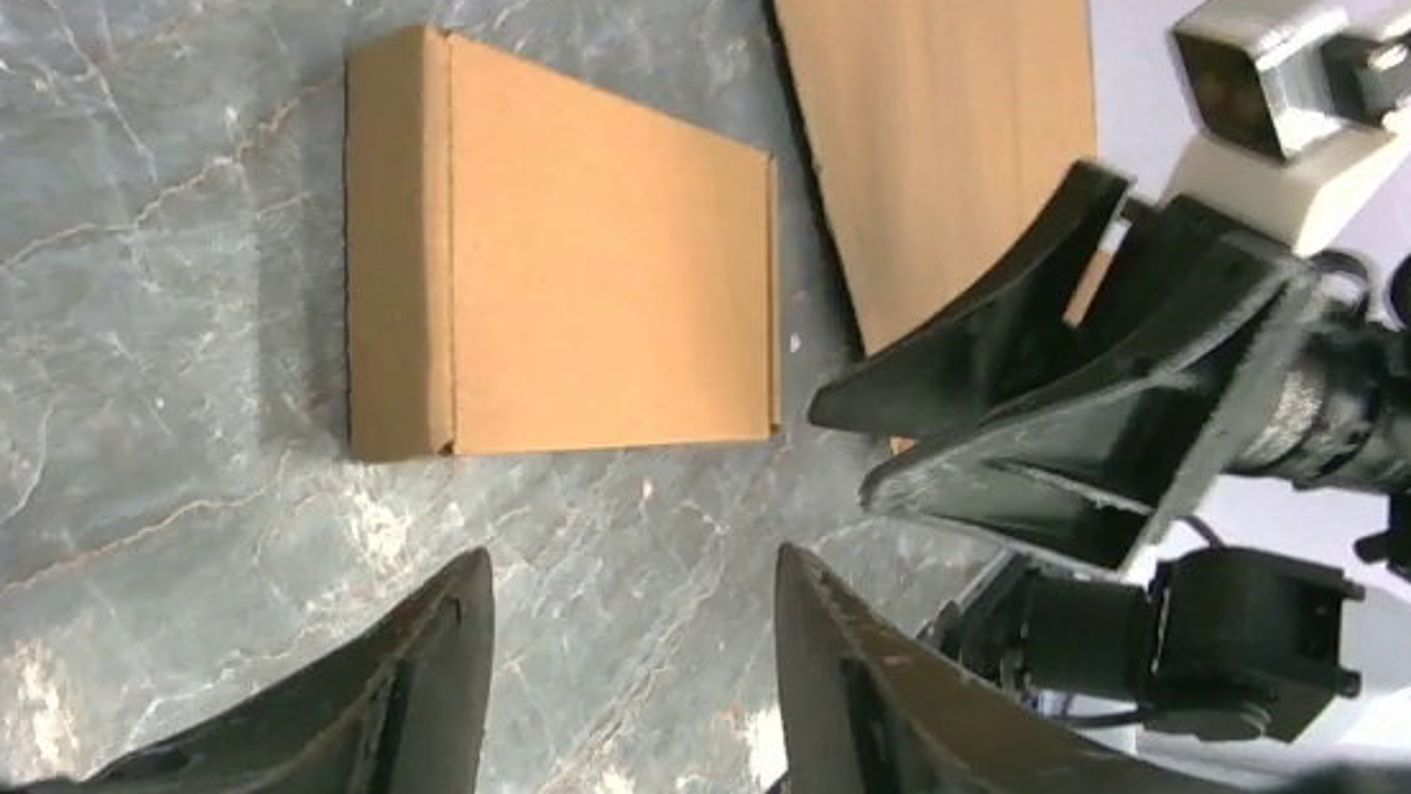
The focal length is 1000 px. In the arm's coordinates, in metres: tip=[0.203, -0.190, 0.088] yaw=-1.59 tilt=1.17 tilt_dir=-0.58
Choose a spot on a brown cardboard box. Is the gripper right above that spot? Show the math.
Brown cardboard box: at (562, 248)
Spot straight below the gripper: (307, 543)
Error right in the picture ≈ 0.045 m
Error up in the picture ≈ 0.063 m
Picture right, in the arm's axes = (cos(yaw), sin(yaw)) = (cos(-1.59), sin(-1.59)) = (-0.019, -1.000)
Picture up, in the arm's axes = (-sin(yaw), cos(yaw)) = (1.000, -0.019)
Move = error right × picture right + error up × picture up = 0.045 × (-0.019, -1.000) + 0.063 × (1.000, -0.019) = (0.062, -0.046) m
New position = tip + move = (0.203, -0.190) + (0.062, -0.046) = (0.265, -0.236) m
Distance to move = √(0.062² + (-0.046)²) = 0.077 m
Lined up (within 0.02 m)? 0.077 ≥ 0.02, so no
